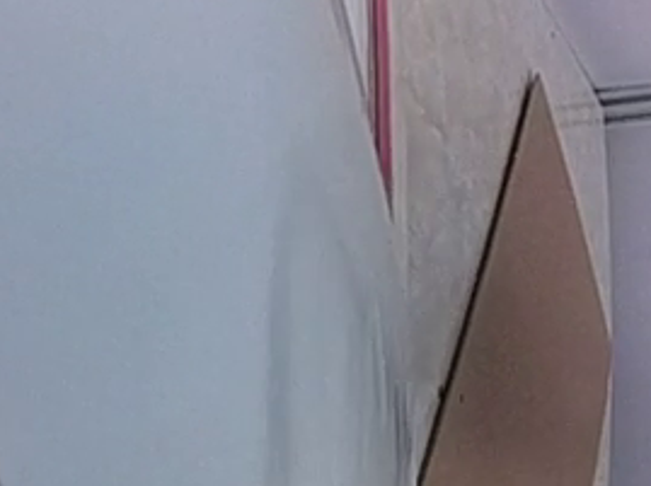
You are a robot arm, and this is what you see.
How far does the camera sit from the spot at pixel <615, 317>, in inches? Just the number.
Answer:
34.5
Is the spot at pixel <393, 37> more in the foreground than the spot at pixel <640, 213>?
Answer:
Yes
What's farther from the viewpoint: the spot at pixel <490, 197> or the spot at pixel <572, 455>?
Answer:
spot at pixel <572, 455>
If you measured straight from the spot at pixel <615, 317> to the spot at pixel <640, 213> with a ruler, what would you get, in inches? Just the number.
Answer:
4.7
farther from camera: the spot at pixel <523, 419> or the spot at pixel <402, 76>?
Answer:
spot at pixel <523, 419>
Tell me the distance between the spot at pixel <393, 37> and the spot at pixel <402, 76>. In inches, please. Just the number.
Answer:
0.8
